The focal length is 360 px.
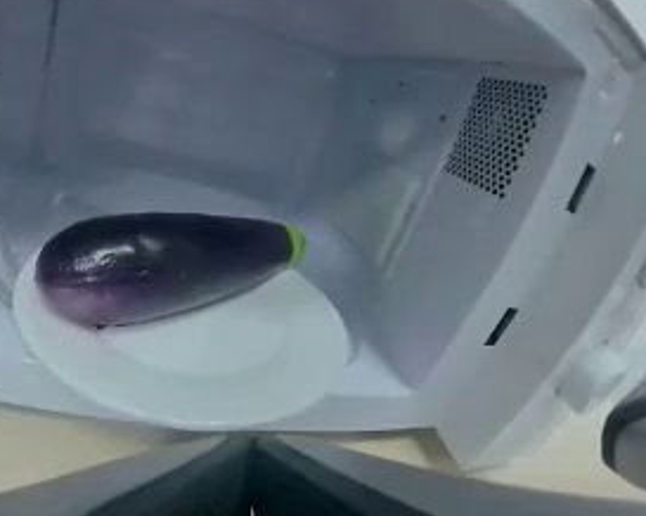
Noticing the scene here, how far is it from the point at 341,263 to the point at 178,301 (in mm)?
149

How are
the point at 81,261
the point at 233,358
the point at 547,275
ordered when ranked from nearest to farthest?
the point at 81,261
the point at 233,358
the point at 547,275

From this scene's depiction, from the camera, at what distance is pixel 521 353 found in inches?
7.19

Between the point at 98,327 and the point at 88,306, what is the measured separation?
0.02 meters

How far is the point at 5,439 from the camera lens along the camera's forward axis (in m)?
0.11

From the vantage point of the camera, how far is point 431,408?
206 mm

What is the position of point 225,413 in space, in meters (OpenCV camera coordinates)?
(-0.032, 0.055, 0.115)

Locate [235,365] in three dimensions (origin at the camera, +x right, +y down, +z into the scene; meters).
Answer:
(-0.036, 0.045, 0.142)

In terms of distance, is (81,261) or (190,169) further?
(190,169)

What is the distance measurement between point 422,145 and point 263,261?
0.13m

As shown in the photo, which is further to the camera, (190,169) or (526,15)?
(190,169)

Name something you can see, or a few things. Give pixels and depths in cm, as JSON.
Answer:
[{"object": "eggplant", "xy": [164, 261], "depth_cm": 13.1}, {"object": "white round plate", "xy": [199, 358], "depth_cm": 13.8}]

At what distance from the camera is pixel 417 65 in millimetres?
241

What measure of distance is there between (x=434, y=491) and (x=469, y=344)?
128 mm

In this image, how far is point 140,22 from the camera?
0.851 feet

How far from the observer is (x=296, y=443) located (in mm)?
97

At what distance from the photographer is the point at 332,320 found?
0.18 meters

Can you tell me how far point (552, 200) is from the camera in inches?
6.10
